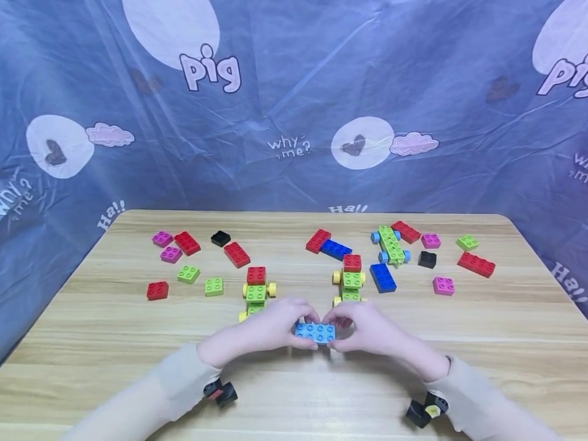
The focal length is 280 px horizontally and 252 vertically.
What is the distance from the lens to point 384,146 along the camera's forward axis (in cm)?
57.8

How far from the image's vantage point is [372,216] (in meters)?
0.710

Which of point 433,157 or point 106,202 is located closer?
point 433,157

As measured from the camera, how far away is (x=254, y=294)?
1.627 ft

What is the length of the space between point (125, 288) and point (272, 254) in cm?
30.2

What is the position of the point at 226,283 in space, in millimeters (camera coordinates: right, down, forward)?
(-137, 142, 579)

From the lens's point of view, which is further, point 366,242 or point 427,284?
point 366,242

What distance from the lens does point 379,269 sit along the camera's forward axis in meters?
0.576

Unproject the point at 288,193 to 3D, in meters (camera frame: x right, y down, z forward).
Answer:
(-0.014, -0.074, 0.693)

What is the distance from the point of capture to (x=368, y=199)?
68.7cm

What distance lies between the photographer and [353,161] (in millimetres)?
601

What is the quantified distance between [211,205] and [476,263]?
62.2 cm

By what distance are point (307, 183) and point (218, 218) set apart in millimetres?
247

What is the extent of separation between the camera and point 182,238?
64.8cm

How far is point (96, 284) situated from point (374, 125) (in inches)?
25.59

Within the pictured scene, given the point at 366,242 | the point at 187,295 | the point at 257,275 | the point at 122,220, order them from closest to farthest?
the point at 257,275, the point at 187,295, the point at 366,242, the point at 122,220

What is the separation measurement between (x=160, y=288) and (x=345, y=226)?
0.422 metres

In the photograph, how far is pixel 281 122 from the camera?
538mm

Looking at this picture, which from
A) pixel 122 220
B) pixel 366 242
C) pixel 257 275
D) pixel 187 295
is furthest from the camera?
pixel 122 220

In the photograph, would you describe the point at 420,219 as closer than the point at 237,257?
No

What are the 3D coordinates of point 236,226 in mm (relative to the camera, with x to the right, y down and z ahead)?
(-140, 17, 692)

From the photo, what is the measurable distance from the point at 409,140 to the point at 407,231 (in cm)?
22.6

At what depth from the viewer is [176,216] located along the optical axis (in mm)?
722
